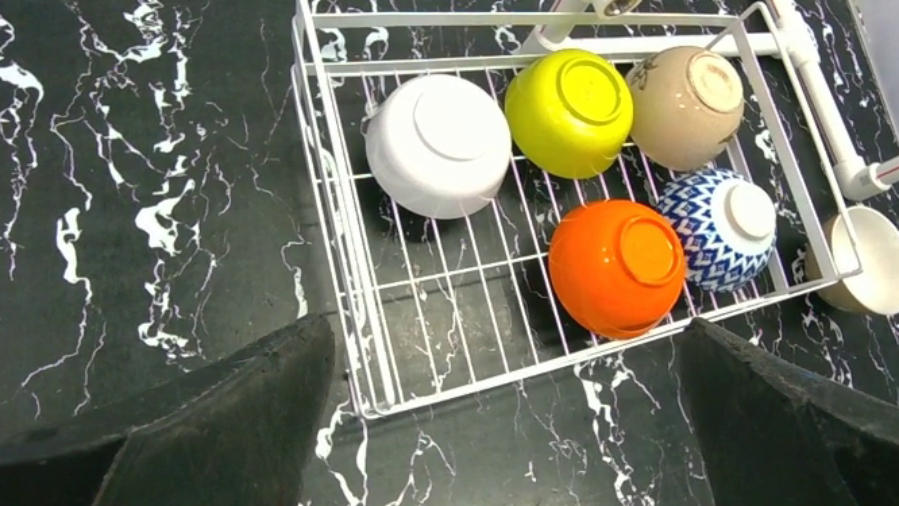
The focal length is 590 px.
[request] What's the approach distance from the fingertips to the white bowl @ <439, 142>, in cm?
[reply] 23.3 cm along the approach axis.
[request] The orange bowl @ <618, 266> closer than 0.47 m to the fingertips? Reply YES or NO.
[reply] YES.
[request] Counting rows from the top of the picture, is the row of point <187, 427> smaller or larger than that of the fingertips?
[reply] The row number is larger for point <187, 427>.
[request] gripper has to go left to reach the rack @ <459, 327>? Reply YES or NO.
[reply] YES.
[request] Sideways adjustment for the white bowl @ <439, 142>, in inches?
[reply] 1.9 in to the left.
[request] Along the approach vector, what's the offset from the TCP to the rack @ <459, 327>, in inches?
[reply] 6.9 in in the pointing direction.
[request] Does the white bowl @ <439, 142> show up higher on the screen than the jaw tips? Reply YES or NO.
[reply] YES.
